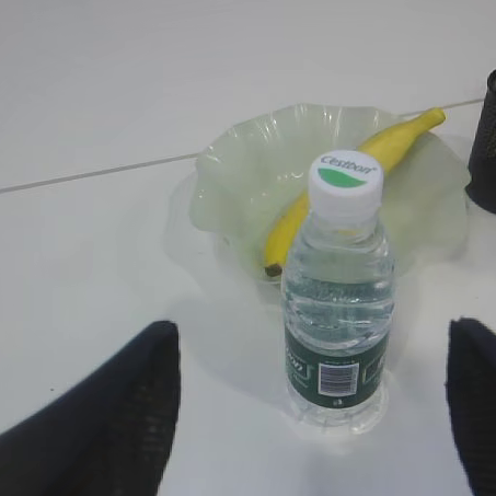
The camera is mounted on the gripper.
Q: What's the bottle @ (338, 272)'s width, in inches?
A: about 2 inches
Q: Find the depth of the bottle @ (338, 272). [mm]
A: about 246 millimeters
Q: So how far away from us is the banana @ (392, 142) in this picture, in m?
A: about 0.45 meters
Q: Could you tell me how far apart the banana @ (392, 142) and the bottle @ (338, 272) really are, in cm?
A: about 23 centimeters
